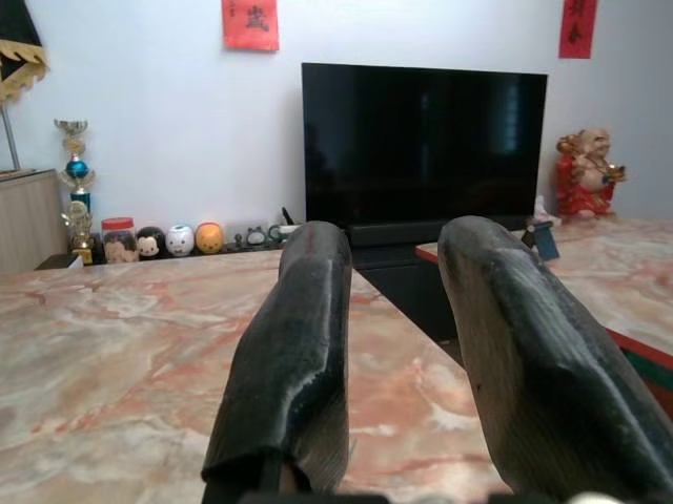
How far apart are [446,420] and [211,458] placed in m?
0.399

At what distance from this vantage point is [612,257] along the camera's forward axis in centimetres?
95.1

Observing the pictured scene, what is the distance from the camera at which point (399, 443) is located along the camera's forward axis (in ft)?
1.276

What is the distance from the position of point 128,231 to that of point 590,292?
136.5cm

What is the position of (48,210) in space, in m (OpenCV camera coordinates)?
(-0.926, -0.128, 1.358)

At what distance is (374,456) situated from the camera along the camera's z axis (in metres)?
0.375

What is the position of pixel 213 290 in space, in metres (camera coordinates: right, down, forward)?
(-0.227, 0.075, 0.785)

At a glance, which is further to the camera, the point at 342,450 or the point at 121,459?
the point at 121,459

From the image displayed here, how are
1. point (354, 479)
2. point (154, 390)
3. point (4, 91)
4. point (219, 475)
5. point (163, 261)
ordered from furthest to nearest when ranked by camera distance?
point (4, 91) → point (163, 261) → point (154, 390) → point (354, 479) → point (219, 475)

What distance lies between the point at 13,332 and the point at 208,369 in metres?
0.340

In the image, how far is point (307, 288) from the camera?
6.9cm

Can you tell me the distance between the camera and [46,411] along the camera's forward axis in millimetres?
442

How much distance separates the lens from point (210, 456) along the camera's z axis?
65 mm

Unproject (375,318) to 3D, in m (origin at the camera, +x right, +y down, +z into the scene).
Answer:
(0.059, 0.105, 0.652)

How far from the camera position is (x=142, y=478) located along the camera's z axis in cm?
35.4

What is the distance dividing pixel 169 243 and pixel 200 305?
0.936m

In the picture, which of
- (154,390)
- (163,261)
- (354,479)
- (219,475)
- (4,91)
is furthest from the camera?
(4,91)

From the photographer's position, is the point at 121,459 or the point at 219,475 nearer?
the point at 219,475

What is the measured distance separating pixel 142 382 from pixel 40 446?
11.4cm

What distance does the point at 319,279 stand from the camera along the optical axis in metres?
0.071

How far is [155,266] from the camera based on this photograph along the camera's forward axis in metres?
0.940

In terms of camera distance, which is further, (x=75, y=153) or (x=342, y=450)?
(x=75, y=153)

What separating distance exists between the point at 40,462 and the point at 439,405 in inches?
14.70
